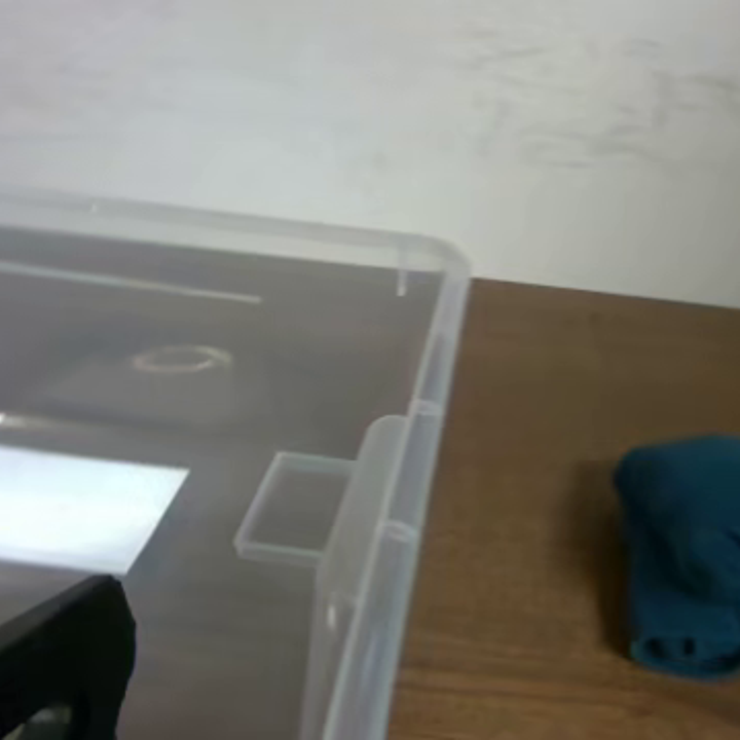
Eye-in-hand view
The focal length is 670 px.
forward TCP travel left to the blue garment at x=726, y=523 ... 14.0 centimeters
sideways alignment to the blue garment at x=726, y=523 ... right: 10.8 centimeters
